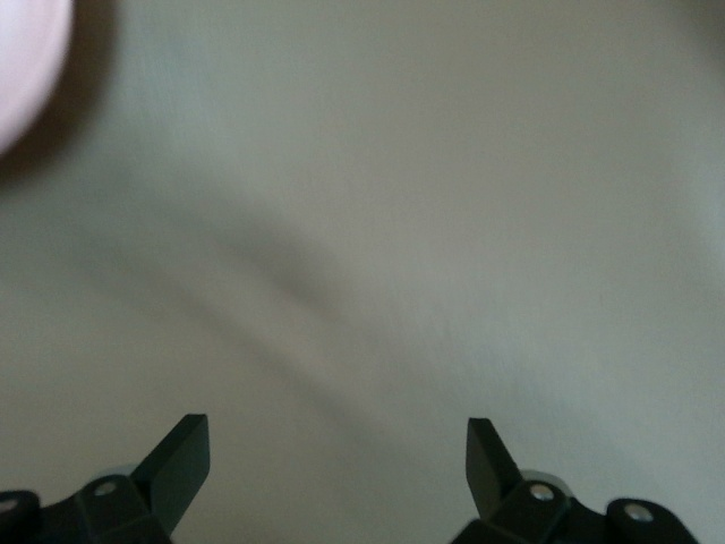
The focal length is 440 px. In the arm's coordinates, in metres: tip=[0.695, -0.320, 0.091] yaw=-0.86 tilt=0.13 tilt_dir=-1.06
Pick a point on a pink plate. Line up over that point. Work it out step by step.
Pink plate: pixel (34, 25)
Going straight down, the gripper lands at: (328, 365)
Gap right in the image ≈ -0.129 m
Gap up in the image ≈ 0.175 m
Image right, in the arm's axes = (cos(yaw), sin(yaw)) = (cos(-0.86), sin(-0.86)) = (0.652, -0.758)
Image up, in the arm's axes = (-sin(yaw), cos(yaw)) = (0.758, 0.652)
Move = gap right · image right + gap up · image up = -0.129 · (0.652, -0.758) + 0.175 · (0.758, 0.652) = (0.049, 0.212) m
New position = tip + move = (0.695, -0.320) + (0.049, 0.212) = (0.744, -0.108) m
Length of the move = √(0.049² + 0.212²) = 0.218 m
Lined up already (within 0.02 m)? 0.218 ≥ 0.02, so no
